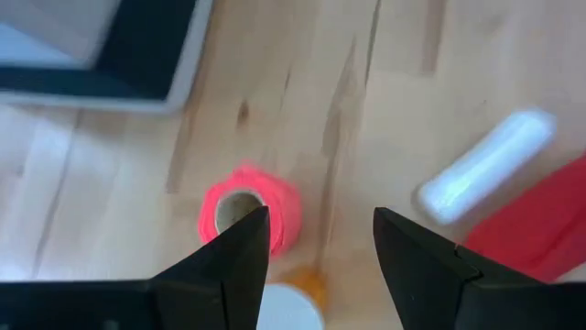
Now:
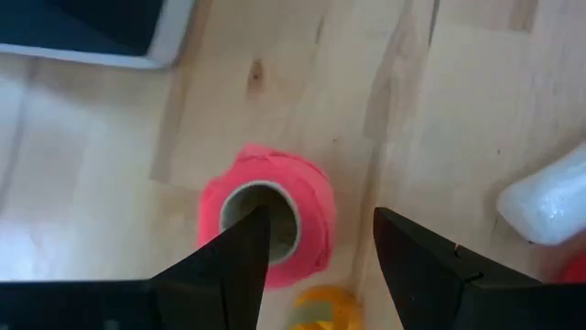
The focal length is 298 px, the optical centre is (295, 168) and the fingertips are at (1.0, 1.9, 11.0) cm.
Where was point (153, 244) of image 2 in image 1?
[165, 240]
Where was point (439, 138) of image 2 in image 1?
[376, 154]
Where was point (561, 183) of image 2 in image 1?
[456, 180]
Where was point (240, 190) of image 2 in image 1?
[230, 196]
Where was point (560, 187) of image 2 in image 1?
[456, 183]
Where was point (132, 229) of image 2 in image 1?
[149, 231]
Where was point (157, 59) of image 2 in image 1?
[171, 103]
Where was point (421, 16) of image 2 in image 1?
[359, 66]
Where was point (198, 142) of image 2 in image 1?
[201, 164]
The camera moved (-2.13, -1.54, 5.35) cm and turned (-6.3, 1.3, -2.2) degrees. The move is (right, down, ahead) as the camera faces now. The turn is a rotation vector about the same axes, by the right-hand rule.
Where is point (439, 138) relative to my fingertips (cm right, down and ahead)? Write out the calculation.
Match in image 1: (376, 154)
Lens distortion: small
Without the rotation = (376, 154) rotated by (6.3, -1.3, 2.2) degrees = (371, 124)
Shift in x = 371 − 439 = -68 px
Pixels from centre = 371 − 295 = 76 px
Depth = (focal length × move right − pixels from centre × move ahead) / shift = (298 × (-2.13) − 76 × 5.35) / (-68) = (-634.74 − 406.6) / (-68) = -1041.34 / (-68) = 15.3 cm
Right of the camera = (x − centre x) × depth / focal length = (439 − 295) × 15.3 / 298 = 7.4 cm
Down from the camera = (y − centre y) × depth / focal length = (138 − 168) × 15.3 / 298 = -1.5 cm
From the fingertips = (right, down, depth) − fingertips = (7.4, -1.5, 15.3) − (1.0, 1.9, 11.0) = (6.4, -3.4, 4.3) cm
Between the fingers? no
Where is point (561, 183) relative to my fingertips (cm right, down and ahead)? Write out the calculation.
Match in image 1: (456, 180)
Lens distortion: small
Without the rotation = (456, 180) rotated by (6.3, -1.3, 2.2) degrees = (447, 153)
Shift in x = 447 − 561 = -114 px
Pixels from centre = 447 − 295 = 152 px
Depth = (focal length × move right − pixels from centre × move ahead) / shift = (298 × (-2.13) − 152 × 5.35) / (-114) = (-634.74 − 813.2) / (-114) = -1447.94 / (-114) = 12.7 cm
Right of the camera ≈ 11.5 cm
Down from the camera ≈ 0.7 cm
From the fingertips = (right, down, depth) − fingertips = (11.5, 0.7, 12.7) − (1.0, 1.9, 11.0) = (10.5, -1.2, 1.7) cm
Between the fingers? no
